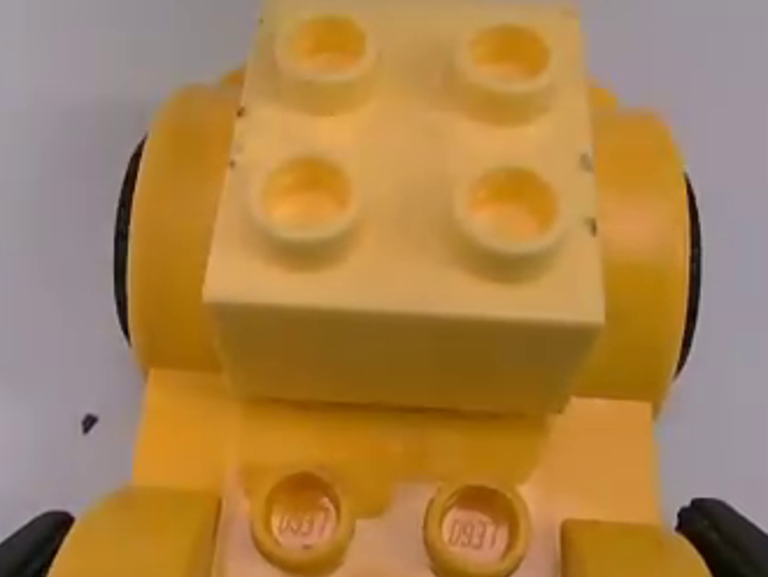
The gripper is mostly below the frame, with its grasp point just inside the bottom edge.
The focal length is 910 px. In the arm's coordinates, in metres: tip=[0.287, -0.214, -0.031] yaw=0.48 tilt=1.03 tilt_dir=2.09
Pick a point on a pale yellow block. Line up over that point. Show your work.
Pale yellow block: at (403, 347)
Spot straight below the gripper: (380, 557)
Gap right in the picture: about 0.003 m
Gap up in the picture: about 0.011 m
Picture right, in the arm's axes = (cos(yaw), sin(yaw)) = (cos(0.48), sin(0.48)) = (0.887, 0.462)
Picture up, in the arm's axes = (-sin(yaw), cos(yaw)) = (-0.462, 0.887)
Move = gap right * picture right + gap up * picture up = 0.003 * (0.887, 0.462) + 0.011 * (-0.462, 0.887) = (-0.002, 0.011) m
Target = tip + move = (0.287, -0.214) + (-0.002, 0.011) = (0.285, -0.203) m
Length of the move = sqrt((-0.002)^2 + 0.011^2) = 0.011 m
Lined up already (within 0.02 m)? 0.011 < 0.02, so yes
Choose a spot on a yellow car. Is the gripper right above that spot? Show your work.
Yellow car: at (620, 452)
Spot straight below the gripper: (380, 557)
Gap right in the picture: about 0.024 m
Gap up in the picture: about 0.007 m
Picture right, in the arm's axes = (cos(yaw), sin(yaw)) = (cos(0.48), sin(0.48)) = (0.887, 0.462)
Picture up, in the arm's axes = (-sin(yaw), cos(yaw)) = (-0.462, 0.887)
Move = gap right * picture right + gap up * picture up = 0.024 * (0.887, 0.462) + 0.007 * (-0.462, 0.887) = (0.018, 0.017) m
Target = tip + move = (0.287, -0.214) + (0.018, 0.017) = (0.305, -0.197) m
Length of the move = sqrt(0.018^2 + 0.017^2) = 0.025 m
Lined up (within 0.02 m)? 0.025 >= 0.02, so no
